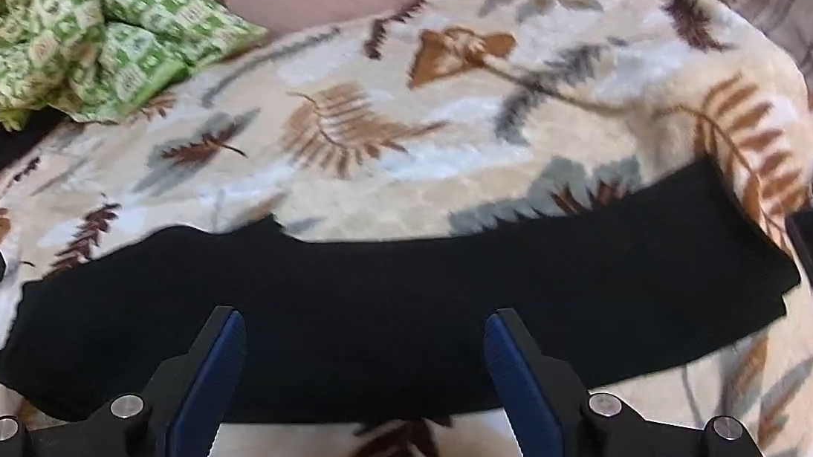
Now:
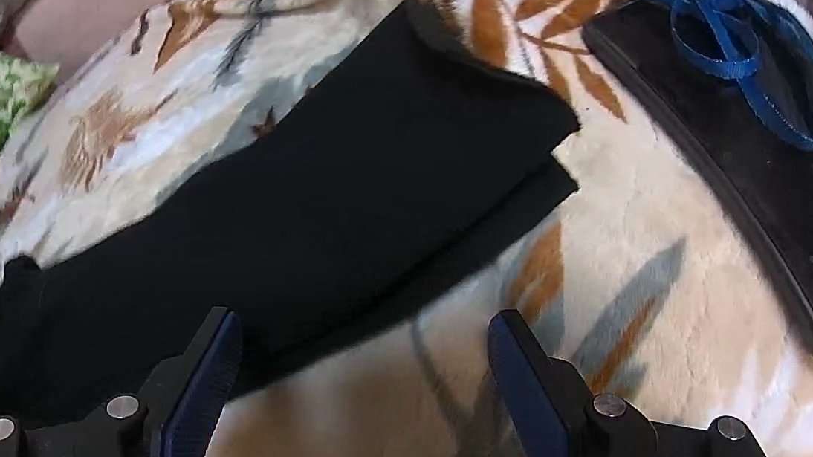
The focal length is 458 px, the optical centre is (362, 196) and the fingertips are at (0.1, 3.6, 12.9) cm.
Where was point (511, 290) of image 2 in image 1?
[740, 365]
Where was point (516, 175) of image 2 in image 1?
[761, 302]
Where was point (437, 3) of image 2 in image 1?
[722, 169]
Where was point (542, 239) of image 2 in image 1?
[760, 340]
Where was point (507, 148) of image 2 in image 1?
[760, 286]
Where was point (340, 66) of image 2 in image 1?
[651, 187]
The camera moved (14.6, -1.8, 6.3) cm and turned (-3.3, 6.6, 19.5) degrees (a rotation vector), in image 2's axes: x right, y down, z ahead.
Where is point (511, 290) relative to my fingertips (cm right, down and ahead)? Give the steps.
In image 1: (740, 365)
Lens distortion: too large to triangulate
Depth ≈ 12.2 cm
Right of the camera ≈ 4.2 cm
Down from the camera ≈ 2.6 cm
From the fingertips = (right, down, depth) − fingertips = (4.2, 2.6, 12.2) − (0.1, 3.6, 12.9) = (4.1, -1.0, -0.7) cm
If I closed now, would that point be between the fingertips? maybe
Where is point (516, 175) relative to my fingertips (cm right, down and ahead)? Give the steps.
In image 1: (761, 302)
Lens distortion: too large to triangulate
Depth ≈ 11.9 cm
Right of the camera ≈ 4.2 cm
Down from the camera ≈ -0.6 cm
From the fingertips = (right, down, depth) − fingertips = (4.2, -0.6, 11.9) − (0.1, 3.6, 12.9) = (4.1, -4.2, -1.0) cm
If I closed now, would that point be between the fingertips? no
